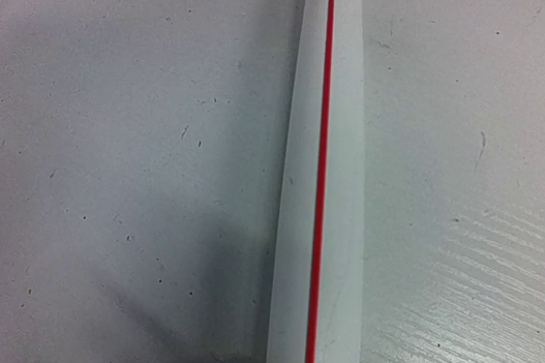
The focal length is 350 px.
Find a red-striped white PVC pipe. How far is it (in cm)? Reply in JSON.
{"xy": [313, 349], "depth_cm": 9.1}
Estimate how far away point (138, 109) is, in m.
0.143
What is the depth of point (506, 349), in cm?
9.6
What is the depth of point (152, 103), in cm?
14.3
